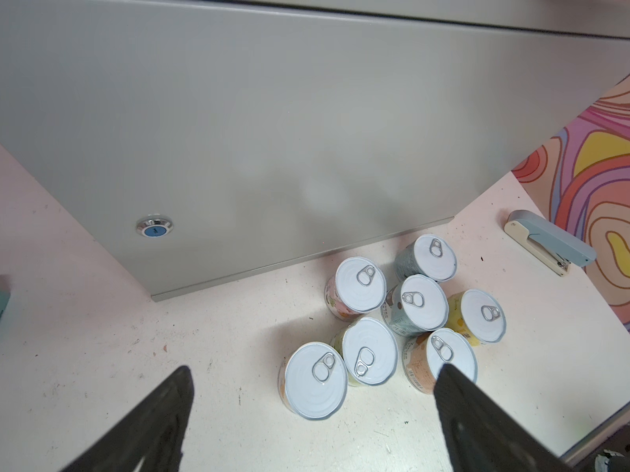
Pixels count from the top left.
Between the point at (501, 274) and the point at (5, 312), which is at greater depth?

The point at (501, 274)

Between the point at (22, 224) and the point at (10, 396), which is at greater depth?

The point at (22, 224)

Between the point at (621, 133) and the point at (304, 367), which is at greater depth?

The point at (621, 133)

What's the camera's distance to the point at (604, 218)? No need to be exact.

57 centimeters

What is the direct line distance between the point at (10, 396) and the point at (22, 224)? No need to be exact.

20 centimeters

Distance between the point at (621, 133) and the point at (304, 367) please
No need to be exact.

74 centimeters

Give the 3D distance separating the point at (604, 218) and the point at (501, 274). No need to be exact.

29 centimeters

